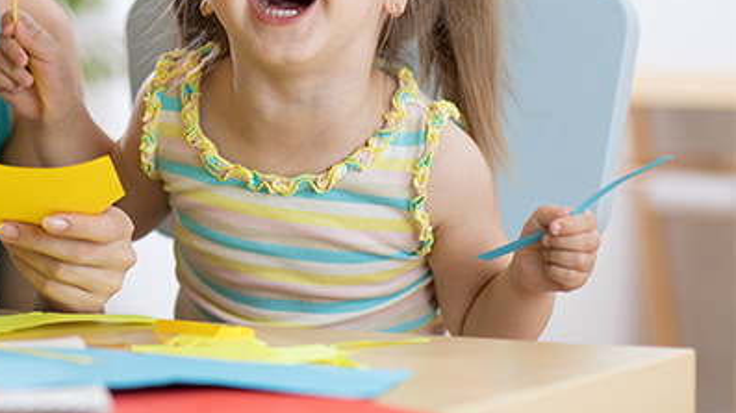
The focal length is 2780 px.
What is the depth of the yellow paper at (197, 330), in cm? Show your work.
Edges: (153, 327), (253, 332)
Physical size ≈ 5.2 cm
Size in the image = √((253 - 153)² + (332 - 327)²) = 100 px
Distance = focal length · physical size / size in the image = 2780 · 5.2 / 100 = 144.6 cm
